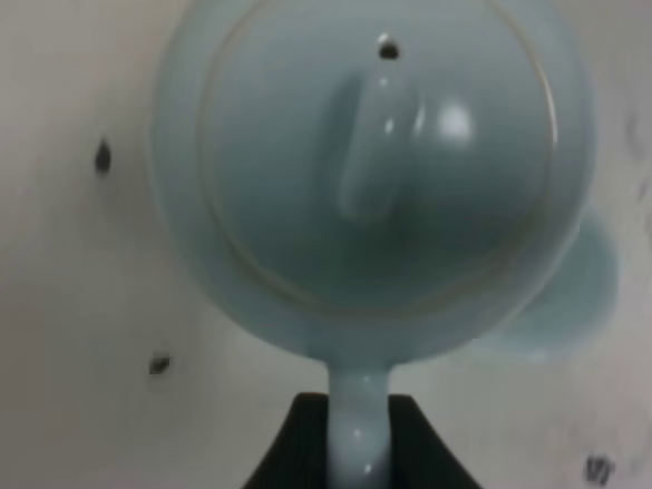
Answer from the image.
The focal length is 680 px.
Question: Quick one: depth of the spot at pixel column 59, row 263? (Unit: mm) Roughly is fine.
Answer: 290 millimetres.

Question: i need the depth for the spot at pixel column 133, row 358
(Unit: mm) Roughly is fine.
Answer: 284 millimetres.

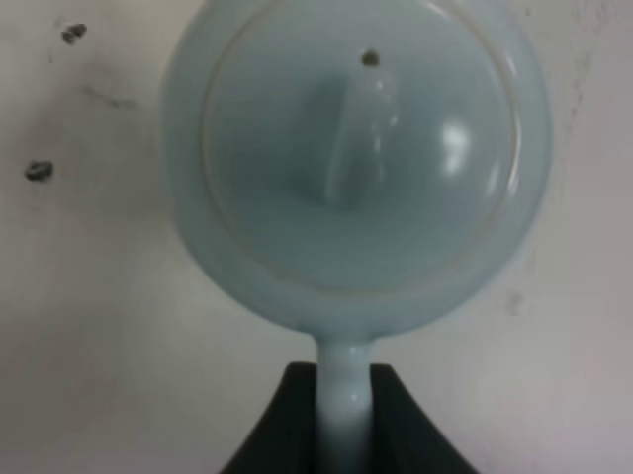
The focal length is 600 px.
Question: Quick one: depth of the spot at pixel column 581, row 185? (Unit: mm) Roughly is fine.
Answer: 304 millimetres.

Question: i need the depth for the spot at pixel column 202, row 432
(Unit: mm) Roughly is fine.
Answer: 266 millimetres.

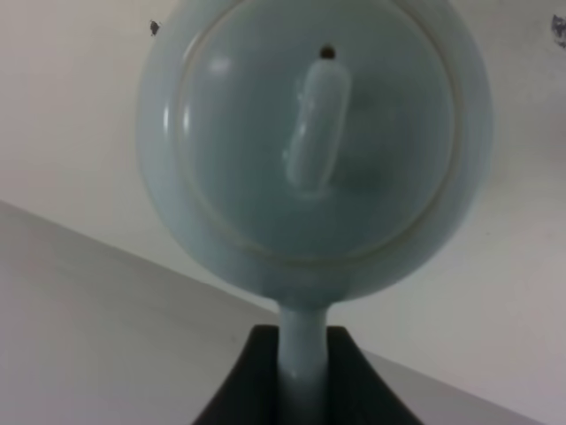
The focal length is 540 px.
Question: Quick one: depth of the spot at pixel column 81, row 355? (Unit: mm) Roughly is fine.
Answer: 429 millimetres.

Question: i need the depth for the spot at pixel column 83, row 51
(Unit: mm) Roughly is fine.
Answer: 294 millimetres.

